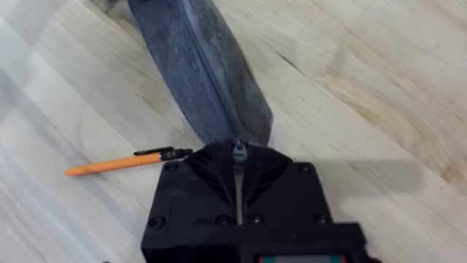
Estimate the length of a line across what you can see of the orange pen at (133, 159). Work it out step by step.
Actual span ≈ 14.4 cm
Edge pixels: (66, 171), (191, 149)
Span in pixels = √((191 − 66)² + (171 − 149)²) = 127 px
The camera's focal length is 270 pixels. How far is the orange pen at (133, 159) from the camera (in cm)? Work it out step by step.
Depth = focal length × actual span / span in pixels = 270 × 14.4 / 127 = 30.6 cm
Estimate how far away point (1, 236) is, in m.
0.302
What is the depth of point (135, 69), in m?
0.309
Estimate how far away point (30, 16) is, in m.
0.337
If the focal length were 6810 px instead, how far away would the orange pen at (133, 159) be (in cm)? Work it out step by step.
Depth = focal length × actual span / span in pixels = 6810 × 14.4 / 127 = 772.2 cm
